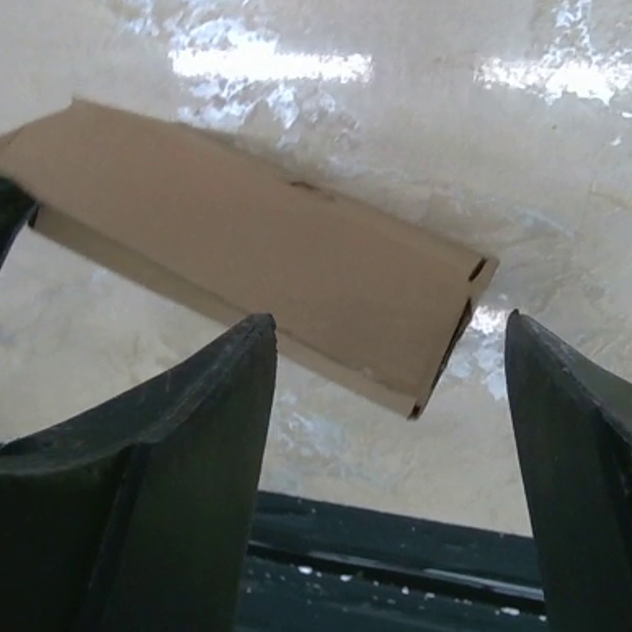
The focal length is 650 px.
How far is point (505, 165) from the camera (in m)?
0.31
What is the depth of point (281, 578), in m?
0.36
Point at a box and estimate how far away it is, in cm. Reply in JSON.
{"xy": [371, 296], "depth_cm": 22.4}
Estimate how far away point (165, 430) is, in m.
0.08
